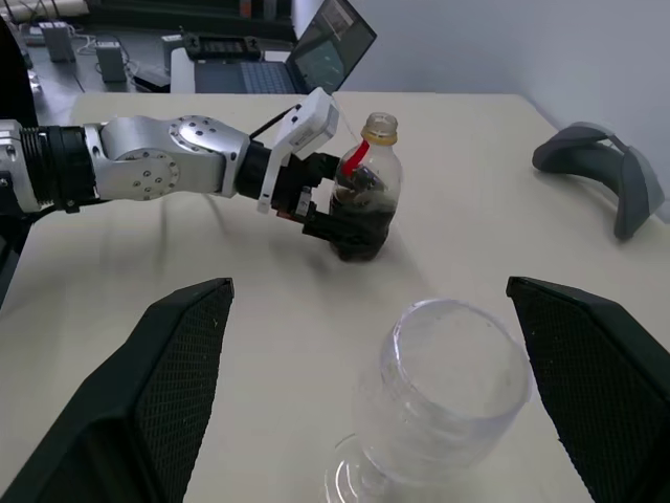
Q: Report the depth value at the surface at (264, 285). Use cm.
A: 39.3 centimeters.
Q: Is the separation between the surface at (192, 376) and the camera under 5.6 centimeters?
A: No.
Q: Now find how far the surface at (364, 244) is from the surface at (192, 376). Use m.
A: 0.340 meters.
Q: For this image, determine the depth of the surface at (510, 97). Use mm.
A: 786 millimeters.
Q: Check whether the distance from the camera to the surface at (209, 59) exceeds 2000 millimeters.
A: No.
